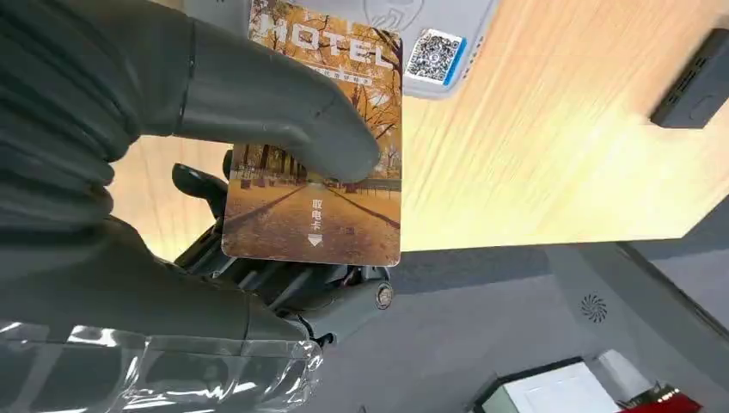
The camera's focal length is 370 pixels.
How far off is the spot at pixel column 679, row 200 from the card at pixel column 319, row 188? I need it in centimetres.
44.0
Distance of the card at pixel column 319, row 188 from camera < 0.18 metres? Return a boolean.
true
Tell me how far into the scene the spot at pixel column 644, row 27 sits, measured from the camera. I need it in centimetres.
22.1
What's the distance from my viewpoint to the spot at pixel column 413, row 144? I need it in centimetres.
21.4
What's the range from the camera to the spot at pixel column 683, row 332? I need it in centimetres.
105.5
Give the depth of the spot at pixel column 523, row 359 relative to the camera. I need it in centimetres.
285.4
